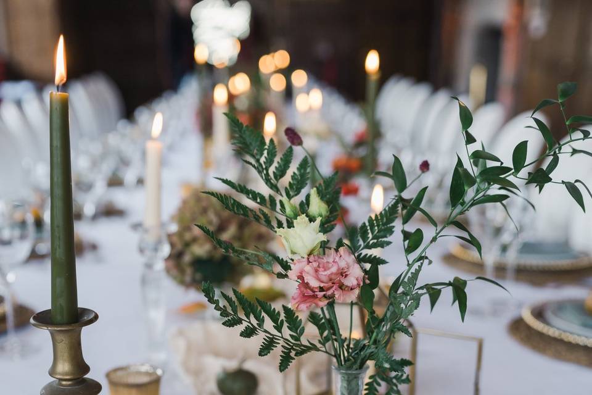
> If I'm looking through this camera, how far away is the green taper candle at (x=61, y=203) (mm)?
847
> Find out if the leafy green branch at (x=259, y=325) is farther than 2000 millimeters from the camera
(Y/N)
N.
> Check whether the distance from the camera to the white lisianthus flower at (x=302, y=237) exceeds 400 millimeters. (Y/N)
Y.
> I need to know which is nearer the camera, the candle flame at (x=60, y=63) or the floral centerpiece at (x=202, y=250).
candle flame
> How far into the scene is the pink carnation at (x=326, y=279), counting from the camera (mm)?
877
